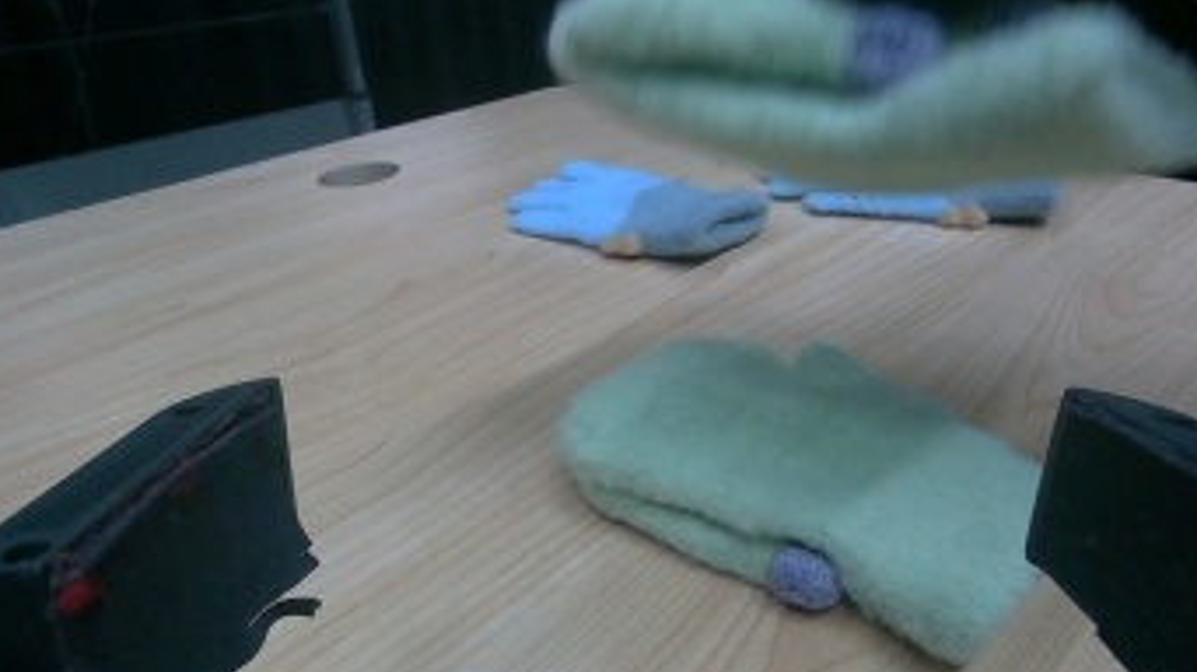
- If both were the same real size, which would look smaller in the photo: the plain green mitten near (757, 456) or the light blue fuzzy sock near (610, 208)?
= the light blue fuzzy sock
- Considering only the plain green mitten and the light blue fuzzy sock near (610, 208), is the plain green mitten in the background or the foreground?
= the foreground
- If the image is revealed gradually from the bottom up, which of the light blue fuzzy sock near (610, 208) or the plain green mitten appears first?
= the plain green mitten
